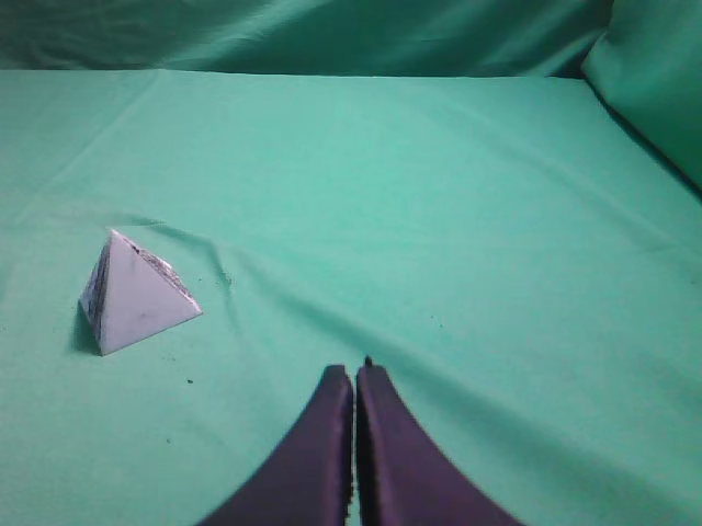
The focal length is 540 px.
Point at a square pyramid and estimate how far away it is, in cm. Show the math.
Position in the image: (132, 296)
Edges: (108, 235), (153, 335)
Size in the image = √((153 - 108)² + (335 - 235)²) = 110 px
Actual size ≈ 6.4 cm
Distance = focal length · actual size / size in the image = 540 · 6.4 / 110 = 31.4 cm
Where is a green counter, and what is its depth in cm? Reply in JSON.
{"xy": [461, 219], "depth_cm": 40.7}
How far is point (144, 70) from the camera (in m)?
0.71
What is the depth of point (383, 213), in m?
0.42
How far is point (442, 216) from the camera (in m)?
0.41
